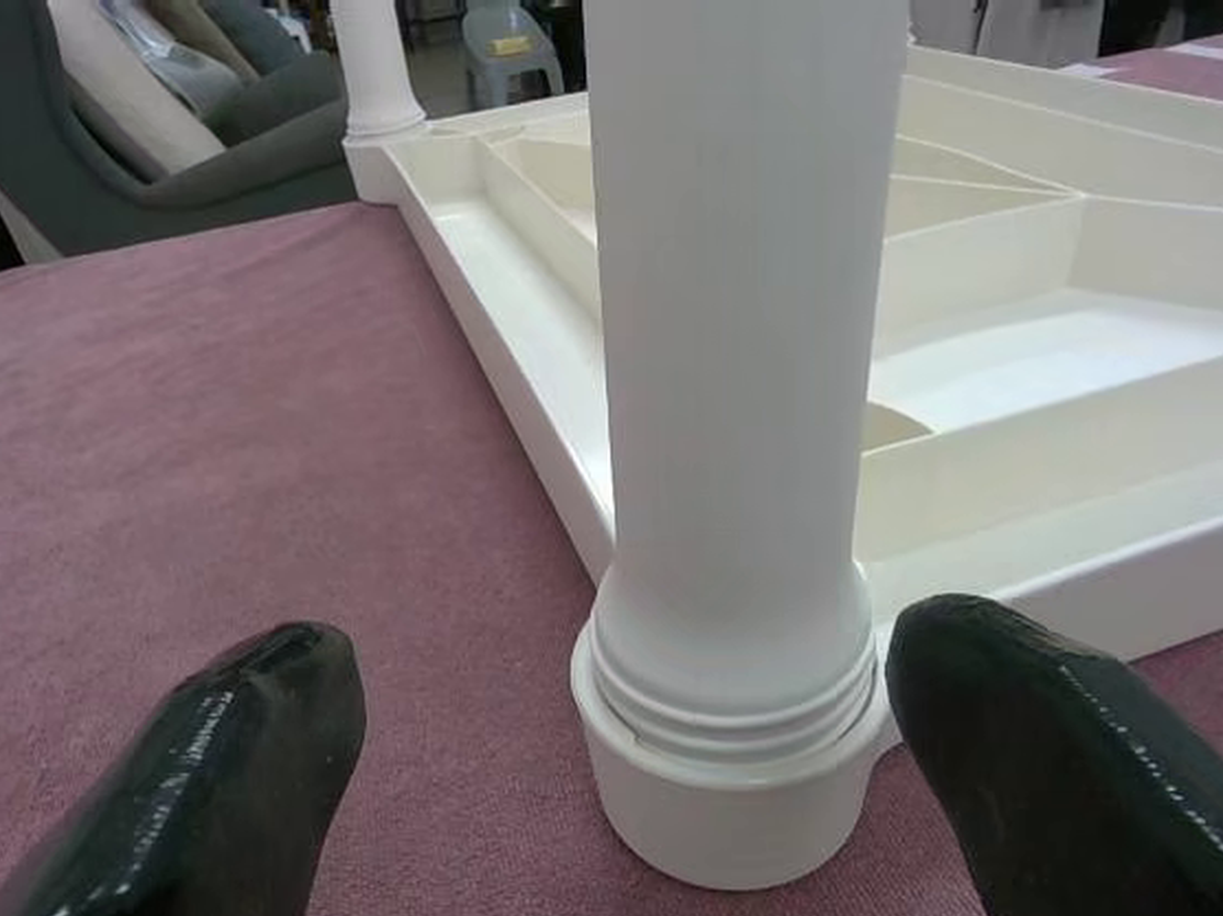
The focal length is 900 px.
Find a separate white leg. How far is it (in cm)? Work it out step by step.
Position in the image: (387, 110)
Edges: (350, 103), (413, 96)
Size in pixels = sqrt((413 - 350)^2 + (103 - 96)^2) = 63 px
Actual size ≈ 3.9 cm
Depth = focal length * actual size / size in pixels = 900 * 3.9 / 63 = 55.7 cm
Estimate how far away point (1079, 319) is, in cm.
32.2
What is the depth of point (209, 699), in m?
0.074
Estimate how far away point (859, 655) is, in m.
0.148
